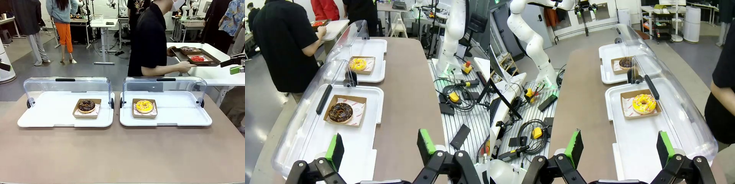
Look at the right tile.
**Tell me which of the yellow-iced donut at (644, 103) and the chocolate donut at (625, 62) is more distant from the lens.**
chocolate donut

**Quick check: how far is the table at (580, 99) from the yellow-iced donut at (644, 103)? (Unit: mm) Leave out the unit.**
306

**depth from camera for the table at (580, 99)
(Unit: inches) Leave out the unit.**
25.7

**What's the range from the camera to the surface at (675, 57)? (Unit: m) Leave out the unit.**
2.360

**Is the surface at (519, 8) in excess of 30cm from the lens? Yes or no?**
yes

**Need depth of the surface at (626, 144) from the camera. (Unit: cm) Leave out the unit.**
44.9

